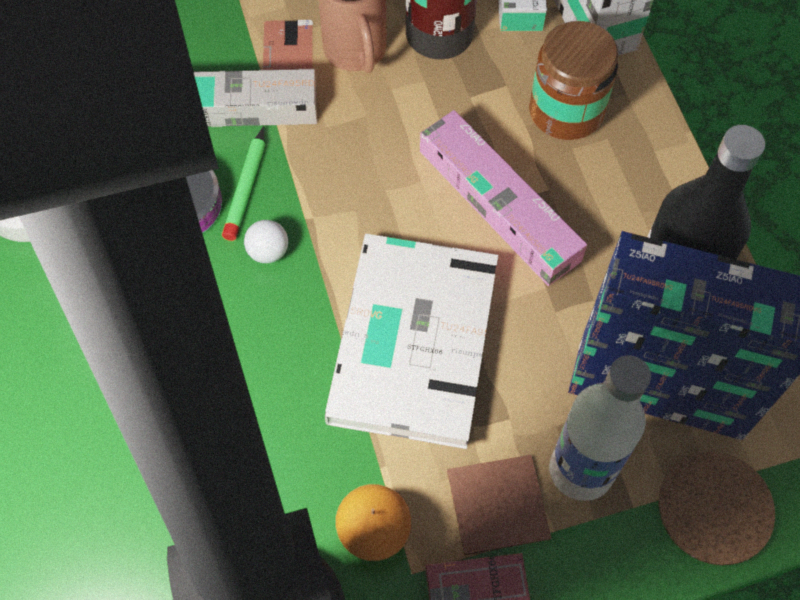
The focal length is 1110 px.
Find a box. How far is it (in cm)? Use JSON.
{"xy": [258, 97], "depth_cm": 115.6}
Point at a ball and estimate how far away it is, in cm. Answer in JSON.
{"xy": [266, 241], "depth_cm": 107.8}
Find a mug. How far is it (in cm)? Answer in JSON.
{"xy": [353, 33], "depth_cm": 115.9}
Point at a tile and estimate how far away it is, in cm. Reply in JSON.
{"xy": [498, 504], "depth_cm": 100.2}
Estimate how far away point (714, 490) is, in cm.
100.9
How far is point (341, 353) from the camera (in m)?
1.045
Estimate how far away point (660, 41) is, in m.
2.228
